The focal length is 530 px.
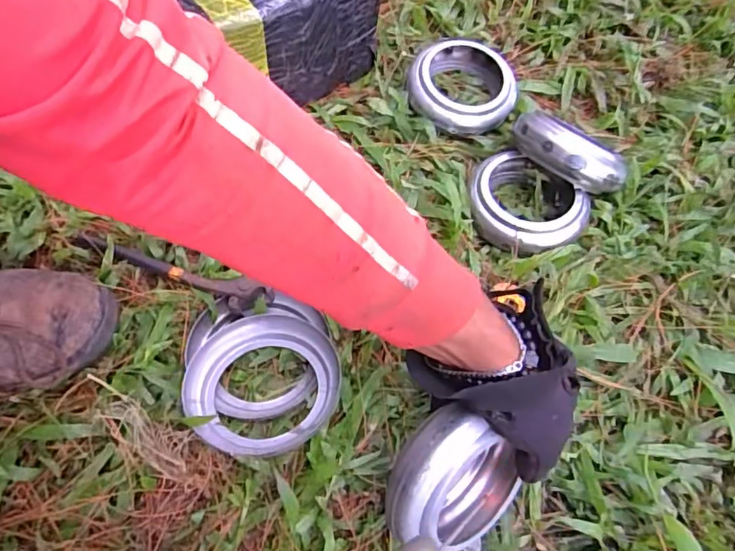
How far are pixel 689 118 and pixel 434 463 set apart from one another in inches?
22.26

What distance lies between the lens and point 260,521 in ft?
1.425

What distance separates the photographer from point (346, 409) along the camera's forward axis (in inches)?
18.46

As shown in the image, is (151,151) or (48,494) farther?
(48,494)

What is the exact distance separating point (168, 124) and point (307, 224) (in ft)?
0.236

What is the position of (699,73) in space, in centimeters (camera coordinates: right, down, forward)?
(44.0, -26.7, 70.5)

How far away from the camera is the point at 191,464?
0.444 meters

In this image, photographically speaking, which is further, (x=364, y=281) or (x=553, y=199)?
(x=553, y=199)

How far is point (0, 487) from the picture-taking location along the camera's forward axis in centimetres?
42.0

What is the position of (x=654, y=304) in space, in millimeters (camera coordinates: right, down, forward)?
(294, 30, 544)

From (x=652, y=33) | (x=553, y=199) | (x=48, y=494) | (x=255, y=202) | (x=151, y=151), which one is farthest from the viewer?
(x=652, y=33)

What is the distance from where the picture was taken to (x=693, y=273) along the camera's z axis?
0.542m

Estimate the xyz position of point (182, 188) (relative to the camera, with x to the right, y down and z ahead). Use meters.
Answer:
(-0.080, -0.038, 0.229)

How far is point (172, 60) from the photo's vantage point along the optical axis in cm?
20.1

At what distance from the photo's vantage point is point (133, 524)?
1.391 feet

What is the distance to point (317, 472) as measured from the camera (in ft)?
1.394

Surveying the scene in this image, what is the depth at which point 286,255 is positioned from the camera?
10.07 inches

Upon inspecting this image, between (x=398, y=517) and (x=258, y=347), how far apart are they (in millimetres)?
209

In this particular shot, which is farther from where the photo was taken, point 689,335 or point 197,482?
point 689,335

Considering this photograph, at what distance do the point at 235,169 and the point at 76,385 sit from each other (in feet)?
1.150

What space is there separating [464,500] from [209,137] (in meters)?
0.367

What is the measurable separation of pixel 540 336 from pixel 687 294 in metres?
0.311

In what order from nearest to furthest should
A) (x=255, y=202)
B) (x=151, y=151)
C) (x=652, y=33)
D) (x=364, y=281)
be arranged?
(x=151, y=151), (x=255, y=202), (x=364, y=281), (x=652, y=33)
